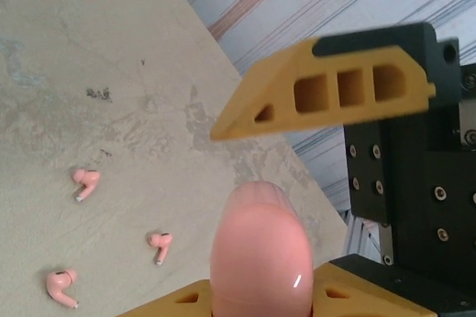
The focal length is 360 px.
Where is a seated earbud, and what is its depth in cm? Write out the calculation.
Position in the image: (60, 281)
Opposite edges: (61, 271), (63, 304)
Size in the image = √((63 − 61)² + (304 − 271)²) = 33 px
Actual size ≈ 2.5 cm
Distance = focal length × actual size / size in the image = 360 × 2.5 / 33 = 27.3 cm
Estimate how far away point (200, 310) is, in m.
0.073
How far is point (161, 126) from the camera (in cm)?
44.7
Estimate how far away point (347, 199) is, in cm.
78.6
